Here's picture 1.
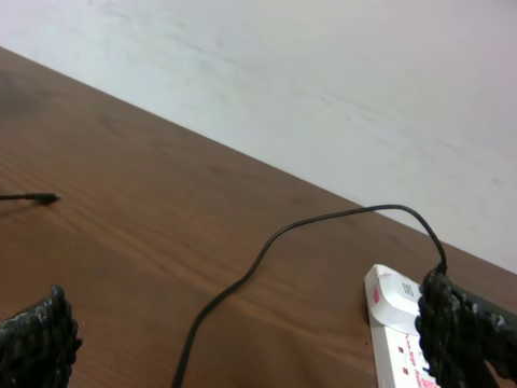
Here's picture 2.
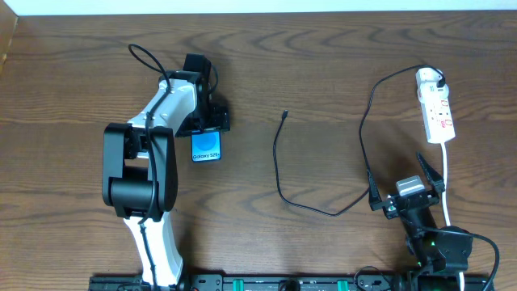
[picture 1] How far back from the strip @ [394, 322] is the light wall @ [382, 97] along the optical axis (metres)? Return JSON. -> {"estimate_m": 0.211}
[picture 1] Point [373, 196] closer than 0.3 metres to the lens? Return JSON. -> {"estimate": false}
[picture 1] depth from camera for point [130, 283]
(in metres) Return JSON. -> {"estimate_m": 0.302}
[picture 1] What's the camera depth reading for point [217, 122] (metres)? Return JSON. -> {"estimate_m": 0.614}
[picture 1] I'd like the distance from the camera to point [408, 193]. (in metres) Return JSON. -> {"estimate_m": 0.604}
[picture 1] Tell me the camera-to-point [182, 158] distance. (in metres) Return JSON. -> {"estimate_m": 0.528}
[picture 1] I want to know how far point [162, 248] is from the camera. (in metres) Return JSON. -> {"estimate_m": 0.353}
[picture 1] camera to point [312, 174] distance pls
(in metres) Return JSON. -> {"estimate_m": 0.622}
